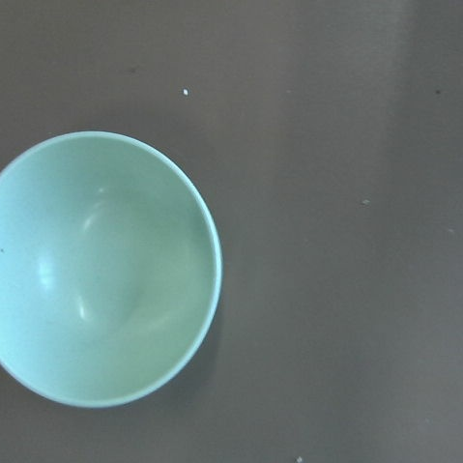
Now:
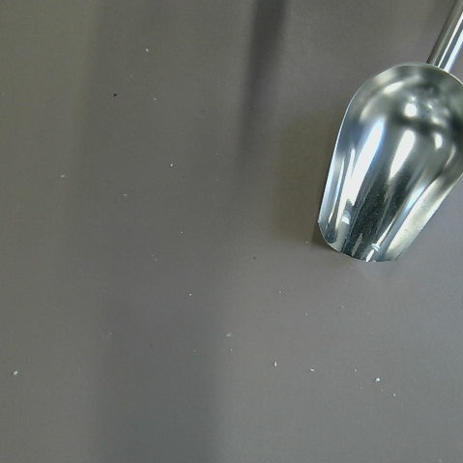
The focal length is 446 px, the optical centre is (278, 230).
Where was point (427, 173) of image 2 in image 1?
out of view
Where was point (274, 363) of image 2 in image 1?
out of view
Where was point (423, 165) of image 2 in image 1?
out of view
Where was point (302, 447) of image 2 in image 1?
out of view
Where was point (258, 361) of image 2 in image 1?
out of view
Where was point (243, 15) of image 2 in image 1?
out of view
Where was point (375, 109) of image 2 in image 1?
out of view
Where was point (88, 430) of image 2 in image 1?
out of view
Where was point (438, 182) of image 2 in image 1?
out of view
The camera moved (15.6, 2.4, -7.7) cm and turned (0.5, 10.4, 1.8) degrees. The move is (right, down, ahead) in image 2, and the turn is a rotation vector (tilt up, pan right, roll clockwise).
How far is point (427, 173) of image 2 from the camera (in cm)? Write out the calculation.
Match in image 1: out of view, so can't triangulate
Depth by eye ≈ 33.0 cm
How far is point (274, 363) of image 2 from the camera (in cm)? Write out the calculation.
Match in image 1: out of view, so can't triangulate
Depth by eye ≈ 34.8 cm
